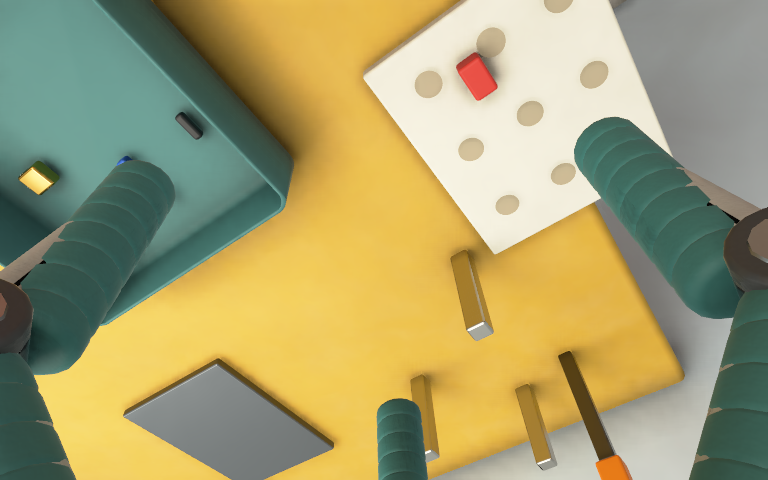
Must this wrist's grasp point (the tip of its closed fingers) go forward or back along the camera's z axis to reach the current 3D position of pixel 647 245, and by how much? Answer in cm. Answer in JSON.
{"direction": "back", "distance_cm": 4.7}

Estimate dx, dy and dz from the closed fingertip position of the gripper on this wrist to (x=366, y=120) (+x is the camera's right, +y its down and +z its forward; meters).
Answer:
(-0.011, -0.080, 0.186)

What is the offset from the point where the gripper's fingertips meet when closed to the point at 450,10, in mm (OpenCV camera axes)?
(36, -129, 145)

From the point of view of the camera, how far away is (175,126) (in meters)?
0.31

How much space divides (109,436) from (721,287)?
0.56 metres

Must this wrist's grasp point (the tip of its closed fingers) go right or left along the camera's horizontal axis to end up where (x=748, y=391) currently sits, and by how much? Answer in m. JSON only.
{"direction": "right", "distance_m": 0.040}

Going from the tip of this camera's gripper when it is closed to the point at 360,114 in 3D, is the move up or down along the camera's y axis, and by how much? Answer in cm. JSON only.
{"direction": "up", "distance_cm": 8.3}

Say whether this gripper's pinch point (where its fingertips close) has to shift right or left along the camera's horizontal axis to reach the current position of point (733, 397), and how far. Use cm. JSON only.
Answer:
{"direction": "right", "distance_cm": 4.0}

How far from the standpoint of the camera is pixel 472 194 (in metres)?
0.34

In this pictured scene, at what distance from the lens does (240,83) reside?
300 mm

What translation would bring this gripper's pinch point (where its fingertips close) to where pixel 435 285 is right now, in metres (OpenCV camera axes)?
(0.040, 0.029, 0.268)

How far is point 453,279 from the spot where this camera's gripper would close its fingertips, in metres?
0.27

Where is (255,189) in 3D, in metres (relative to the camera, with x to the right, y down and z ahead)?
(-0.084, -0.033, 0.338)

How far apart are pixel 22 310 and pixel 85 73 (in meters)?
0.27

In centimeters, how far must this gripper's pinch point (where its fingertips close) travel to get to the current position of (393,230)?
23.7

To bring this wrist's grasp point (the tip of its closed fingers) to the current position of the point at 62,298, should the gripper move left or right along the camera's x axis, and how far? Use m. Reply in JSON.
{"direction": "left", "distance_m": 0.047}

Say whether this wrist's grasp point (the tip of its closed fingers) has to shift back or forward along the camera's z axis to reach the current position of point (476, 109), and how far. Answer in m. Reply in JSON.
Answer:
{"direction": "forward", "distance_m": 0.174}

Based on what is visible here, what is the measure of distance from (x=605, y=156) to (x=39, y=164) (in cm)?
33.6

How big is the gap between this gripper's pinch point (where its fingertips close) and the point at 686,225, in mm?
70

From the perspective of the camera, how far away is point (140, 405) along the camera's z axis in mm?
461
